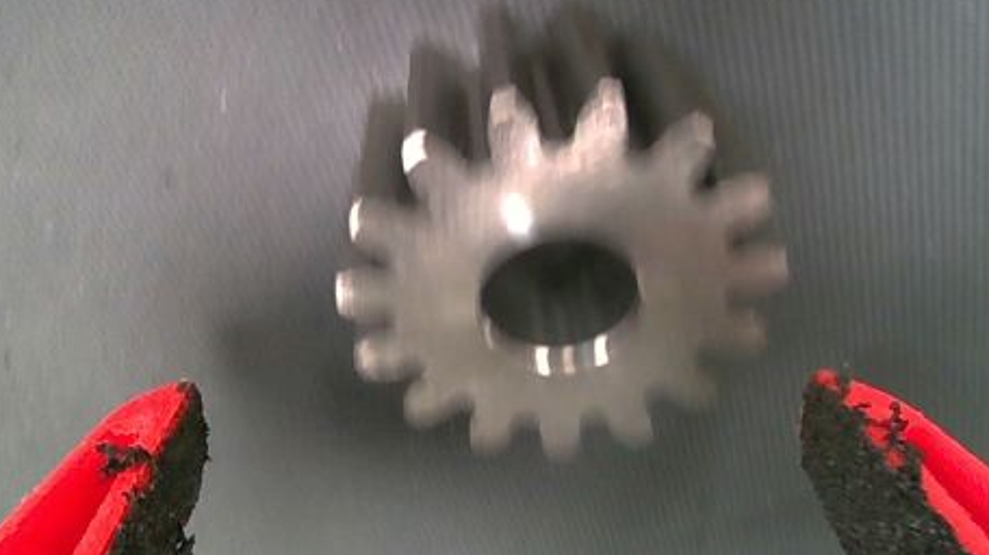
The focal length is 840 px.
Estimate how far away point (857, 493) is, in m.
0.09
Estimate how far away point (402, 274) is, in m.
0.08
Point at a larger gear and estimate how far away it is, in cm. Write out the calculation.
Location: (547, 274)
Edges: (359, 193), (781, 283)
Size in pixels = sqrt((781 - 359)^2 + (283 - 193)^2) = 431 px
True size: about 4.2 cm
Distance = focal length * true size / size in pixels = 840 * 4.2 / 431 = 8.2 cm
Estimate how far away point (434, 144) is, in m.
0.08
